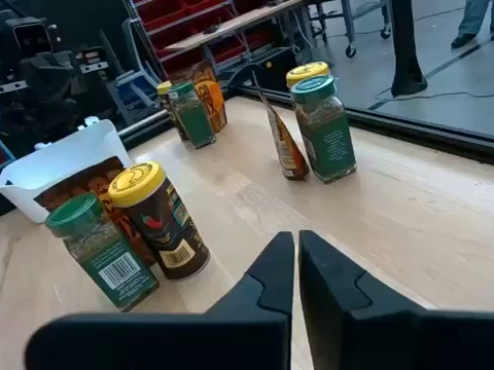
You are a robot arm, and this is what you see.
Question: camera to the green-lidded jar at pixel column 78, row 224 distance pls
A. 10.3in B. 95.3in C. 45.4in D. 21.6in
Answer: A.

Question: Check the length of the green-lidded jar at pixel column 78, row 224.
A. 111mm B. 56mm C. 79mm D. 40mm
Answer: A.

